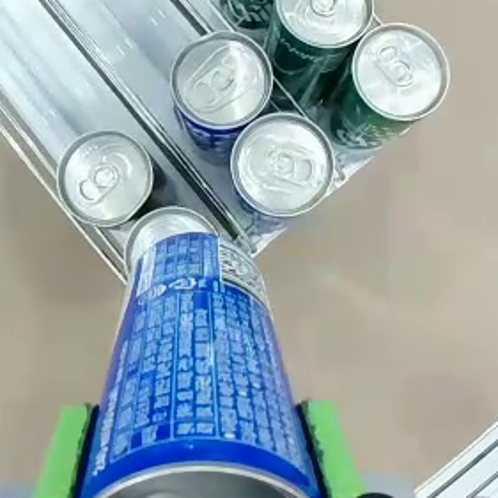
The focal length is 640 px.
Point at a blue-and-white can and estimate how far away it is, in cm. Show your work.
Position in the image: (220, 75)
Edges: (184, 127), (253, 41)
Apparent size = sqrt((253 - 184)^2 + (127 - 41)^2) = 110 px
Real size: about 5.6 cm
Depth = focal length * real size / apparent size = 640 * 5.6 / 110 = 32.6 cm
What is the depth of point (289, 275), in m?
0.450
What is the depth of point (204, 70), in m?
0.314
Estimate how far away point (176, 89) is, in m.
0.312
